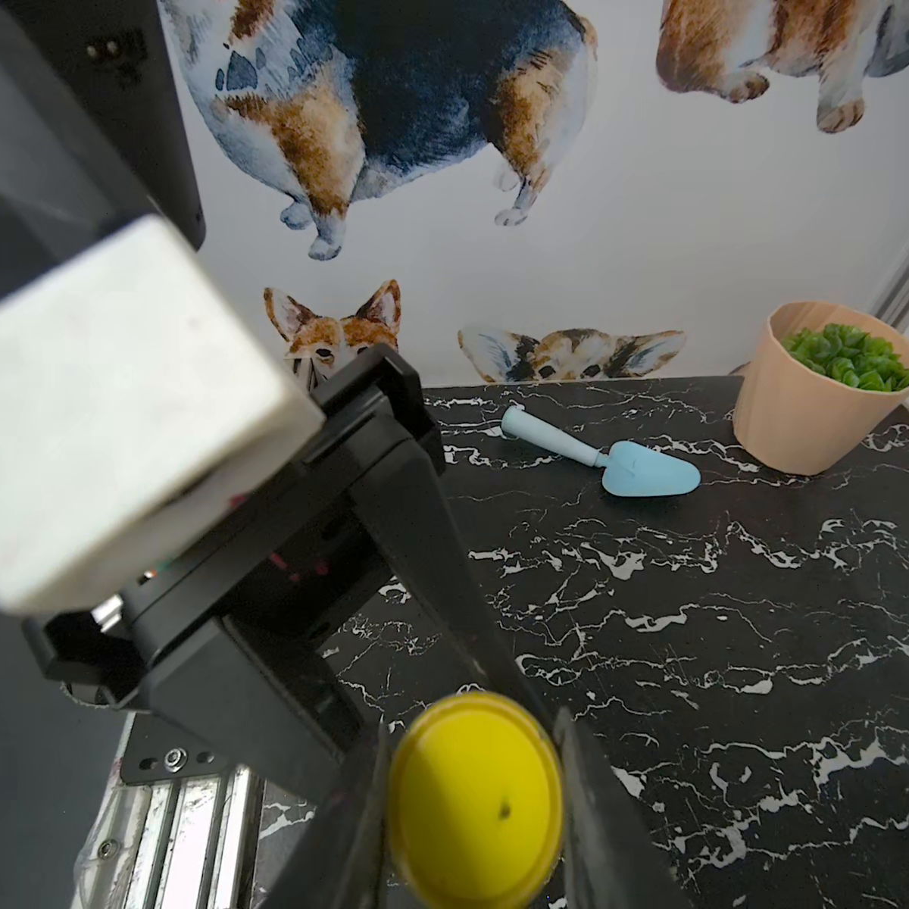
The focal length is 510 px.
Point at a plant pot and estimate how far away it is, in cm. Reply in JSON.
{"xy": [801, 418], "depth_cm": 46.3}
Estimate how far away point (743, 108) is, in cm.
46.3
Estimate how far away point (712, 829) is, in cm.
32.7
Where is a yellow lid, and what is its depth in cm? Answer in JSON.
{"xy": [473, 822], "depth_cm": 8.1}
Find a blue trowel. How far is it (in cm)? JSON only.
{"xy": [640, 471], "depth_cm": 49.8}
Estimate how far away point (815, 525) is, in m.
0.485
